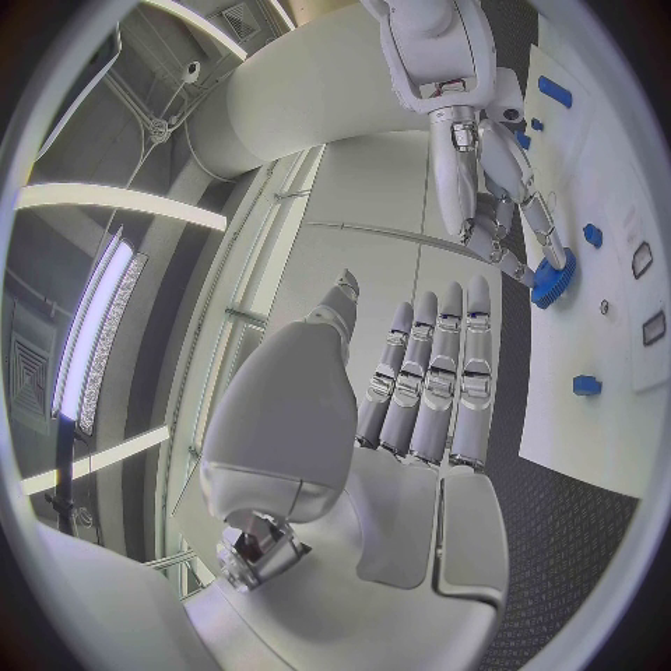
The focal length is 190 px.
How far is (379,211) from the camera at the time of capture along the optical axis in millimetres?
1107

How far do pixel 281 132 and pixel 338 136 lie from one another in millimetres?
481

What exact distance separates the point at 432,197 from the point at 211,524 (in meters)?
2.321

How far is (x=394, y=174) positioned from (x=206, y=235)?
2.035 meters

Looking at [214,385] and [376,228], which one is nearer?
[376,228]

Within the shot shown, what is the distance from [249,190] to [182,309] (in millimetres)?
1281

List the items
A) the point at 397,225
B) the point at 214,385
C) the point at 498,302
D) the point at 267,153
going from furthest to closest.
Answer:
the point at 214,385 → the point at 267,153 → the point at 397,225 → the point at 498,302

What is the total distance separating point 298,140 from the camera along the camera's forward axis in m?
1.246

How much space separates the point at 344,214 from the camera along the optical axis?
1185 millimetres

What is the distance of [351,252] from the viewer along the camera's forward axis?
111.7 centimetres

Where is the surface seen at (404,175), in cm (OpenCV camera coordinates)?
(46.0, -90.9, 109.6)

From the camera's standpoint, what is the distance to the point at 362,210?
3.759 feet

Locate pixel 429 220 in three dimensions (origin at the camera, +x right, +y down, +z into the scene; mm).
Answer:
(555, -575, 995)

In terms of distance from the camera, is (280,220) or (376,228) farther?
(280,220)

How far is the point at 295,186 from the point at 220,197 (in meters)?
0.933

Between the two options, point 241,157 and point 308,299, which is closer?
point 308,299

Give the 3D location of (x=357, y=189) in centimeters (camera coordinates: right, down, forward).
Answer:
(13.1, -84.6, 119.0)

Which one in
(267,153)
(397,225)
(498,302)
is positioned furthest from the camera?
(267,153)

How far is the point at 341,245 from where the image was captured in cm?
114.7

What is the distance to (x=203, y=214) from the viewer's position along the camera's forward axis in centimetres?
120.4

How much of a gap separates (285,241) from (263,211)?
21.74 inches

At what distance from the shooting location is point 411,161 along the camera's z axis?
1.098 m

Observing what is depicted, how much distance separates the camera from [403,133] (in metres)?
1.161
